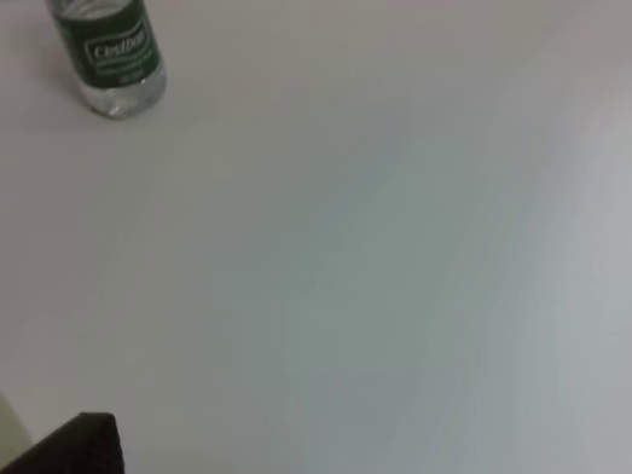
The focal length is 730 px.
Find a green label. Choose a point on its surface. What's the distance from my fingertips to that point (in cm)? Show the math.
Where the fingertips would meet: pixel (404, 473), depth: about 12.0 cm
Green label: pixel (114, 51), depth: about 45.5 cm
Ahead = object depth - fingertip depth = 45.5 - 12.0 = 33.5 cm
Right of the fingertips: about -17.1 cm
Down from the fingertips: about -17.6 cm
Total distance = sqrt(ahead^2 + right^2 + down^2) = sqrt(33.5^2 + (-17.1)^2 + (-17.6)^2) = 41.5 cm
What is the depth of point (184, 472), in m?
0.350
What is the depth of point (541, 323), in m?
0.426
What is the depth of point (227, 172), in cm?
46.9
